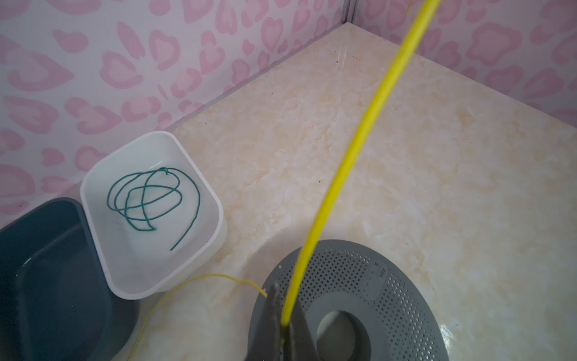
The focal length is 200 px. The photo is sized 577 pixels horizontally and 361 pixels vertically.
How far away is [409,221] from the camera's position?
32.9 cm

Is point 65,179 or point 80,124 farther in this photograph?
point 65,179

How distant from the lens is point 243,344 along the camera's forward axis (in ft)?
0.880

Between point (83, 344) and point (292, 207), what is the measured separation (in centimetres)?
34.5

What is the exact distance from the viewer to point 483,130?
40.4 centimetres

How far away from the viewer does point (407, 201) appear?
0.345 m

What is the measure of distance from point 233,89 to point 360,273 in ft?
1.603

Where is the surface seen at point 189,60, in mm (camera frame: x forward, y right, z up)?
(433, -196, 240)

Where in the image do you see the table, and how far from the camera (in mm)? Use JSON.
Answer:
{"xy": [437, 187], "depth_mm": 354}

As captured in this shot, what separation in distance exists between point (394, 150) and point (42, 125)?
0.630m

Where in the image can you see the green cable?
(198,203)

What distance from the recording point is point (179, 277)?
0.275 meters

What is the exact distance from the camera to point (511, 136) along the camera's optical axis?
39.3 cm

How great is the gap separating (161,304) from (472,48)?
0.818 m

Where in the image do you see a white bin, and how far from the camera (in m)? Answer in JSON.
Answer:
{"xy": [174, 271], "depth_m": 0.253}

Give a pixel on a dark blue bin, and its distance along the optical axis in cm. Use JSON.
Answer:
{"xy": [62, 297], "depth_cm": 30.8}

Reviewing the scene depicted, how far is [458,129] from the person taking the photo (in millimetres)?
409

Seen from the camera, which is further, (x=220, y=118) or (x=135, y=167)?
(x=220, y=118)

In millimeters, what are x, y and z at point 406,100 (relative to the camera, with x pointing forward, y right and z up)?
(456, 284, 169)

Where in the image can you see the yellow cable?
(352, 156)

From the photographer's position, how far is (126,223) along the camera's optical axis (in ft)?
1.160

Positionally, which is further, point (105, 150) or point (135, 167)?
point (105, 150)

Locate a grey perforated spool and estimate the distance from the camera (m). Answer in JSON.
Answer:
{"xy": [390, 297], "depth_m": 0.224}
